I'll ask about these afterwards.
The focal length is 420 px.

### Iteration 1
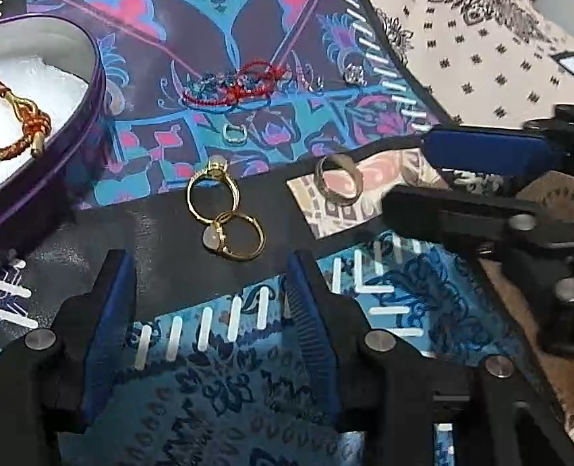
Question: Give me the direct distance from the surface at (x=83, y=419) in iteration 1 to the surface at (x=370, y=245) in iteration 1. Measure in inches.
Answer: 4.7 in

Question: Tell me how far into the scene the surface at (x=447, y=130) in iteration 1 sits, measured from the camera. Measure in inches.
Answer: 6.3 in


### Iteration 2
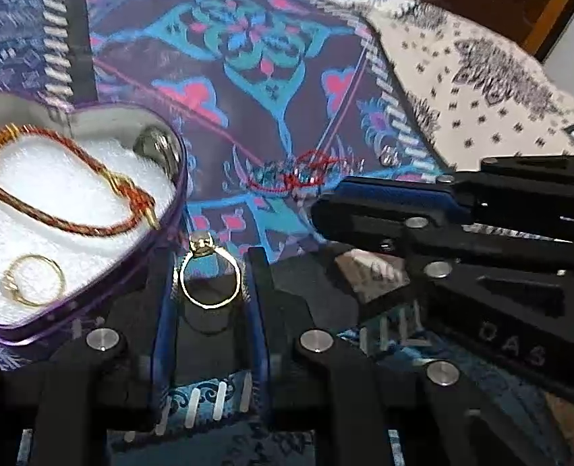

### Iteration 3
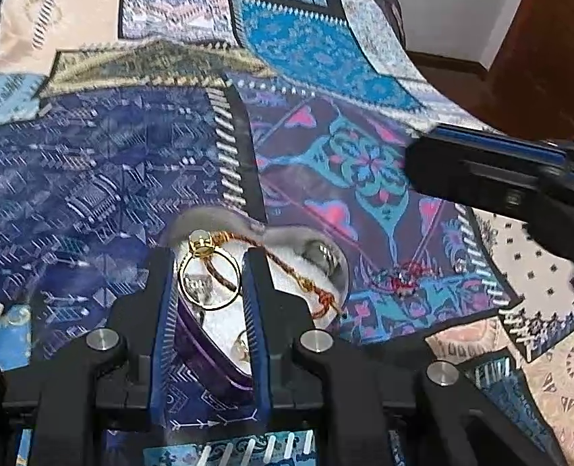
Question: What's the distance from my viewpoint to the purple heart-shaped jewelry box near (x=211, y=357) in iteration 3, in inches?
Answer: 6.8 in

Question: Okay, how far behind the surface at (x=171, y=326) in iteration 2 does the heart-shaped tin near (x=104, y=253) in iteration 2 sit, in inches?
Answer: 1.1 in

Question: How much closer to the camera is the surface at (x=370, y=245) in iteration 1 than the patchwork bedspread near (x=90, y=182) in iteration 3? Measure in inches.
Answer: 2.7 in

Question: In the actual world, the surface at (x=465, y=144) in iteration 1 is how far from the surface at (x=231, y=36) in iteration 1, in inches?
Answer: 4.6 in

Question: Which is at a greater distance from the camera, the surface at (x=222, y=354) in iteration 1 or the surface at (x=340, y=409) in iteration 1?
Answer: the surface at (x=222, y=354) in iteration 1

